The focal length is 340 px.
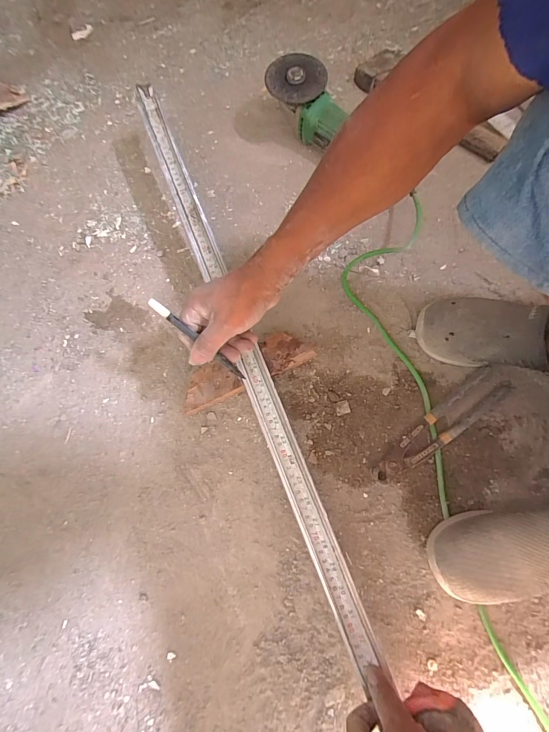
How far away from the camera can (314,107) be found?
548 millimetres

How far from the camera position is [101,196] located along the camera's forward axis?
1.981ft

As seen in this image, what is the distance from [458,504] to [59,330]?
0.628 metres

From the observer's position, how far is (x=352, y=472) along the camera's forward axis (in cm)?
46.6

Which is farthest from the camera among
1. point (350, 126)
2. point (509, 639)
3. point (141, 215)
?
point (141, 215)

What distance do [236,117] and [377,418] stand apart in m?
0.595

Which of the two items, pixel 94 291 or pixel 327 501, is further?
pixel 94 291

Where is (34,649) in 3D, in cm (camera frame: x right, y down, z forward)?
(-29.2, 34.5, 41.9)

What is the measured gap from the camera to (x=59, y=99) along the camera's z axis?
65.5 cm

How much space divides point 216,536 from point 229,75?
821 mm

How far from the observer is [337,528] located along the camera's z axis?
1.467 ft

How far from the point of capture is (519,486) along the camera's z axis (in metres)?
0.452

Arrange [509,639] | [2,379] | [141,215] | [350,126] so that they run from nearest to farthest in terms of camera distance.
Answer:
[350,126] < [509,639] < [2,379] < [141,215]

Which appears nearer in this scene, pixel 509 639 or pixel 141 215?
pixel 509 639

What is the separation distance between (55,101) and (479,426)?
930mm

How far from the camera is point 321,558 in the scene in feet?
1.290

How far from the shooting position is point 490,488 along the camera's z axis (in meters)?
0.454

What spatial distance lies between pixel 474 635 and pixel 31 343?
28.53 inches

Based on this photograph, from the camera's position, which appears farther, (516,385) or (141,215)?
(141,215)

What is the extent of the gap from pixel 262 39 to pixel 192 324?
2.236 ft

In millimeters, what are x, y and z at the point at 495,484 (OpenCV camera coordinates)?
(292, 157, 455)

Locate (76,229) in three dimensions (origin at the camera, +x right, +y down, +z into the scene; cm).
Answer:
(-33.5, -23.1, 58.2)

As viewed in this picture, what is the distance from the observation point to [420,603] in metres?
0.426
